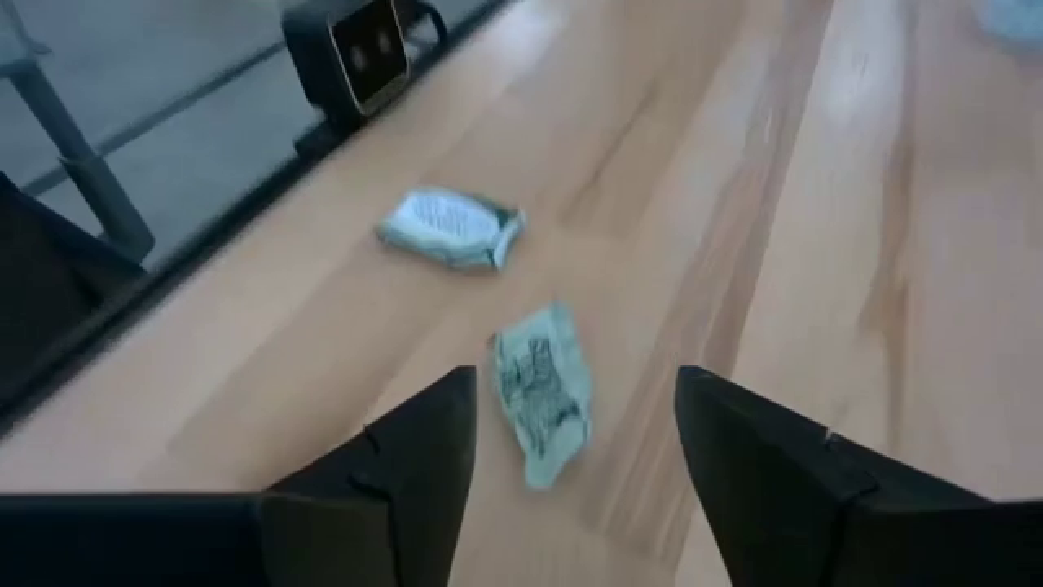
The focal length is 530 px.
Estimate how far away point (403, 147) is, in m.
0.237
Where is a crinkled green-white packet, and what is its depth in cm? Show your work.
Location: (541, 375)
Edge pixels: (524, 320), (567, 460)
Size in the image = sqrt((567 - 524)^2 + (460 - 320)^2) = 146 px
Physical size ≈ 4.4 cm
Depth = focal length * physical size / size in the image = 530 * 4.4 / 146 = 16.0 cm
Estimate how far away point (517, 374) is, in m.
0.155
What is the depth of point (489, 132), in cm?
24.4
